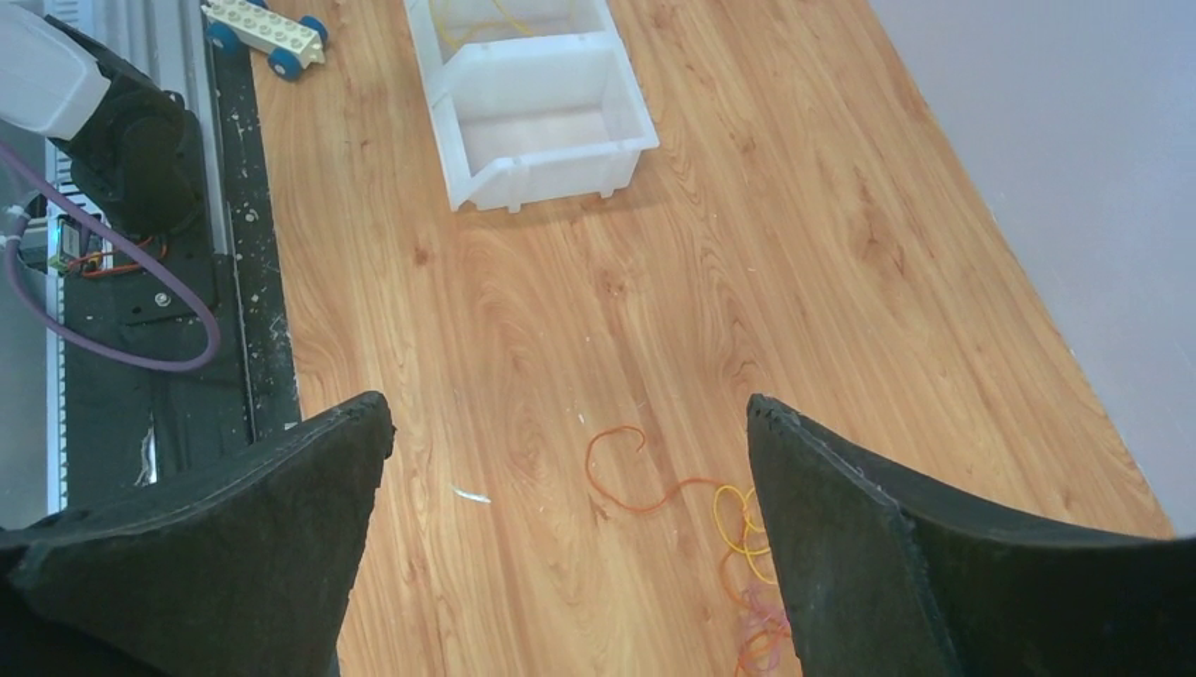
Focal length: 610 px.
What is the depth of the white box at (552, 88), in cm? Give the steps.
True size ≈ 18.2 cm
Edge pixels: (431, 116), (631, 70)
Size in the image = √((631 - 431)² + (116 - 70)²) = 205 px
Depth = focal length · true size / size in the image = 610 · 18.2 / 205 = 54.2 cm
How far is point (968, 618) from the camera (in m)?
0.061
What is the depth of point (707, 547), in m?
0.475
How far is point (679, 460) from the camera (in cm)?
49.8
